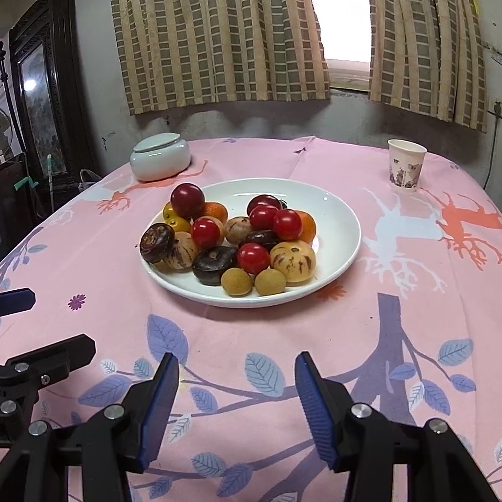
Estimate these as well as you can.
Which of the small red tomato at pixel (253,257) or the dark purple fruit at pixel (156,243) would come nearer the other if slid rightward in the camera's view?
The dark purple fruit
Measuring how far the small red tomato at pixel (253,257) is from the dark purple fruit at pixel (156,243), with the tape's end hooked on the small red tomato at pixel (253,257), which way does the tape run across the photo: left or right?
Left
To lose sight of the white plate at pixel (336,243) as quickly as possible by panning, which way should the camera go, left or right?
Left
